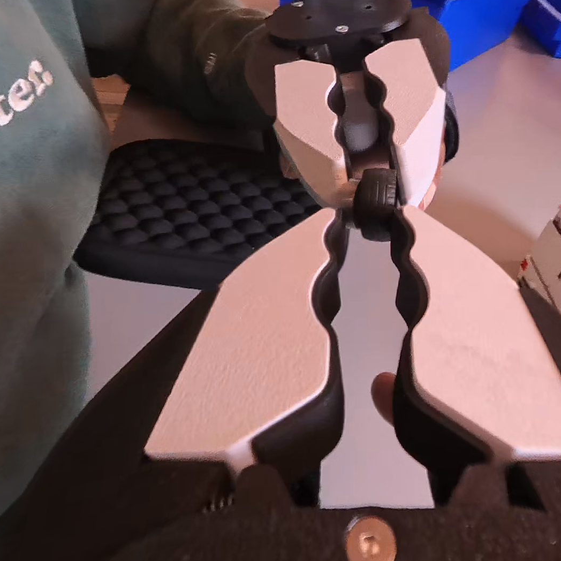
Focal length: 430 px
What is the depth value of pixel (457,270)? 3.7 inches
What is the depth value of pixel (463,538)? 1.9 inches
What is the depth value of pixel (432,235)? 4.2 inches
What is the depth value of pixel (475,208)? 13.1 inches
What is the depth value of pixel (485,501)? 2.2 inches
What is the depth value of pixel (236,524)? 2.2 inches
